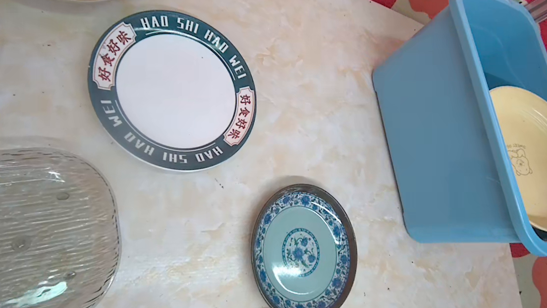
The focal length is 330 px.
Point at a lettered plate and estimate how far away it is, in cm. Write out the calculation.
Pixel: (171, 87)
Edge pixels: (143, 160), (201, 20)
Size in the image = sqrt((201 - 143)**2 + (160 - 20)**2) = 152 px
Actual size ~ 17.7 cm
Depth = focal length * actual size / size in the image = 330 * 17.7 / 152 = 38.4 cm
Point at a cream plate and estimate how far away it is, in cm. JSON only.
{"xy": [544, 147], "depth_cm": 49.2}
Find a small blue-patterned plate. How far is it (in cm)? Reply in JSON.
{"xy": [303, 237], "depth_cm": 42.0}
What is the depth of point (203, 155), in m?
0.37
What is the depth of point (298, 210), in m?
0.43
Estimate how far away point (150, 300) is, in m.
0.32
